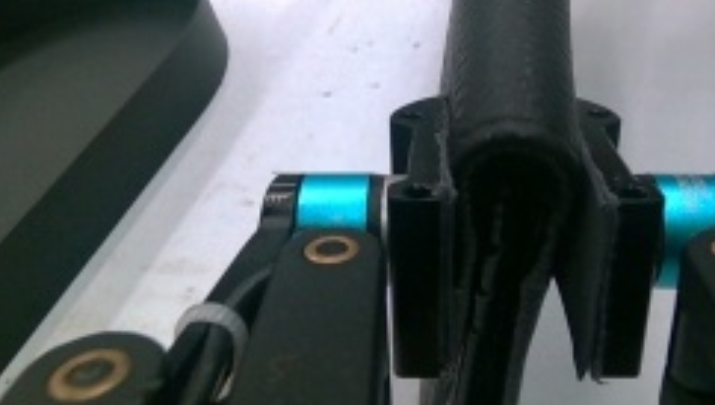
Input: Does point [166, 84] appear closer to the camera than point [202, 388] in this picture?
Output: No.
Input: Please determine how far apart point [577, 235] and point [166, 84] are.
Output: Roughly 19.6 cm.
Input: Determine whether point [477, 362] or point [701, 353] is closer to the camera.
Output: Point [701, 353].
